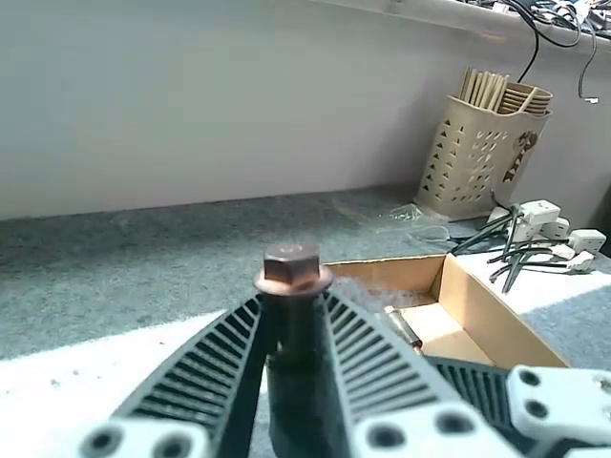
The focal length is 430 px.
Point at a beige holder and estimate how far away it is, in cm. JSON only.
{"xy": [487, 143], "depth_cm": 57.5}
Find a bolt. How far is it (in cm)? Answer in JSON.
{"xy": [293, 267], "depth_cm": 10.9}
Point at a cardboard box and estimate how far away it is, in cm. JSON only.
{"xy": [487, 321], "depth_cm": 37.2}
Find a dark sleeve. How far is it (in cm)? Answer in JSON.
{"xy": [297, 402], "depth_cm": 11.7}
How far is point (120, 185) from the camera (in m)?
0.458
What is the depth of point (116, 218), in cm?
45.4
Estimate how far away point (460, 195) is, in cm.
61.0
